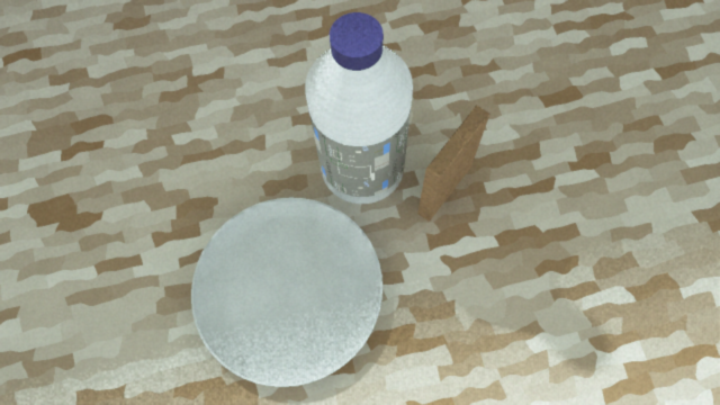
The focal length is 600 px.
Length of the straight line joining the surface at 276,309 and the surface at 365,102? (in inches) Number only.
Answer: 7.1
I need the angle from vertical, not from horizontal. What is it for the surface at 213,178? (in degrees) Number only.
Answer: 90
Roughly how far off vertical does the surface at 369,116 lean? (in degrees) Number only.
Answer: 32
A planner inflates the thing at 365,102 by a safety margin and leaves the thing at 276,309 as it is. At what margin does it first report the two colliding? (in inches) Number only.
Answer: 0.5
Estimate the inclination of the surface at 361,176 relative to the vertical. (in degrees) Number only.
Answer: 0
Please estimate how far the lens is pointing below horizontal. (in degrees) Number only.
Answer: 69
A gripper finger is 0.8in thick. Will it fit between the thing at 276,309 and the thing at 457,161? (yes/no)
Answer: yes
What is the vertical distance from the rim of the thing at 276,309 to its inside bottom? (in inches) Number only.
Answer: 0.4
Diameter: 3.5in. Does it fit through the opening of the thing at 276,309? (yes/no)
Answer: yes
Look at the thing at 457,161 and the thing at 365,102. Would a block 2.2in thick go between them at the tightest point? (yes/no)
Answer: no
